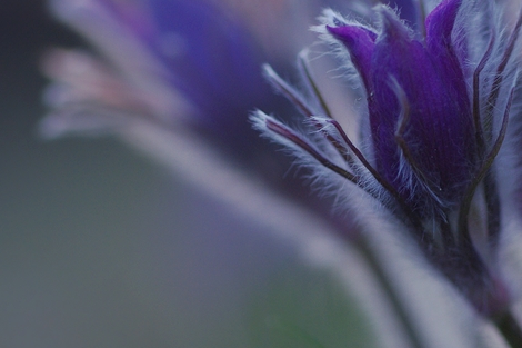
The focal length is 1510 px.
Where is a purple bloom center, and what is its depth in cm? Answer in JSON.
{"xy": [415, 105], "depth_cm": 21.6}
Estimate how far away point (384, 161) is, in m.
0.220
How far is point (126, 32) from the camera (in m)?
0.292
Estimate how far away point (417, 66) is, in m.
0.214
